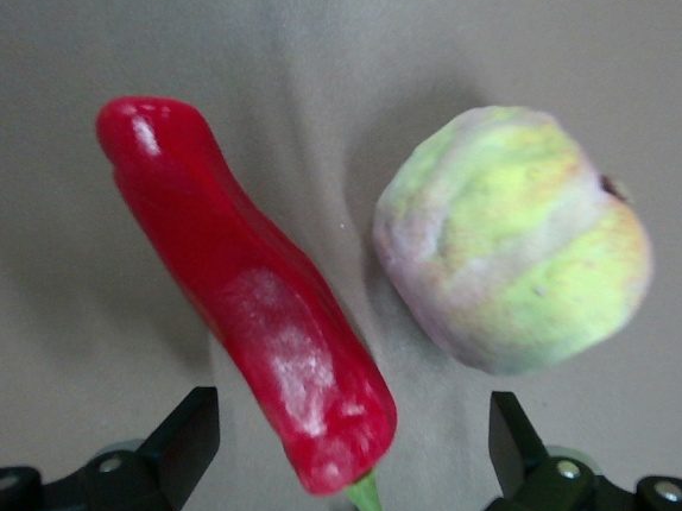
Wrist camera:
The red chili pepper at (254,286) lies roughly 2.8 inches from the fingertips.
